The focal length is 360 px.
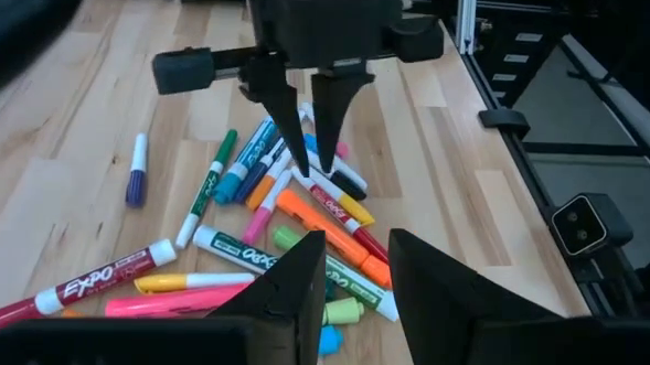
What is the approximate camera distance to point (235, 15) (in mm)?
526

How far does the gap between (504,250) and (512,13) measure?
0.468m

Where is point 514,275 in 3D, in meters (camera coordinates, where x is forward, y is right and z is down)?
(0.315, 0.169, 0.083)

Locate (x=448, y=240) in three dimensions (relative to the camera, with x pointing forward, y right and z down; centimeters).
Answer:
(32.9, 11.5, 5.4)

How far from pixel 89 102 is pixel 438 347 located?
440mm

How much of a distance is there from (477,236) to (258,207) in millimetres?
206

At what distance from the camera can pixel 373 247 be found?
1.004 feet

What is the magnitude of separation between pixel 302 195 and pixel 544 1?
594mm

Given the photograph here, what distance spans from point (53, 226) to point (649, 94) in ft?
8.843

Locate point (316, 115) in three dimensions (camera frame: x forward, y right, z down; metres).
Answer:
(0.272, -0.007, -0.051)

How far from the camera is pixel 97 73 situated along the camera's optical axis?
0.419 m

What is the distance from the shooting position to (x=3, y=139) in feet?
1.137

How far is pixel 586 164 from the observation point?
170.8 cm

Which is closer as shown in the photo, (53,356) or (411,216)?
(53,356)

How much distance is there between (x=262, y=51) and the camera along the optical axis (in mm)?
224

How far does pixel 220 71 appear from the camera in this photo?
221 mm

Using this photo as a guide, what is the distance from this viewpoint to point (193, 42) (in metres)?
0.477

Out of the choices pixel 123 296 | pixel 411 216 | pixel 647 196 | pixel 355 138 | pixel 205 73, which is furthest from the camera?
pixel 647 196

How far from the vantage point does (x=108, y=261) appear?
0.284 m

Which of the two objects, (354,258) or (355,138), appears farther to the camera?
(355,138)

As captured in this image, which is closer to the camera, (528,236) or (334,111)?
(334,111)

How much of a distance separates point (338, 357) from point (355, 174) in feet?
0.541

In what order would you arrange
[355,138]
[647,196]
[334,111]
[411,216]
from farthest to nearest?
[647,196] > [355,138] > [411,216] > [334,111]
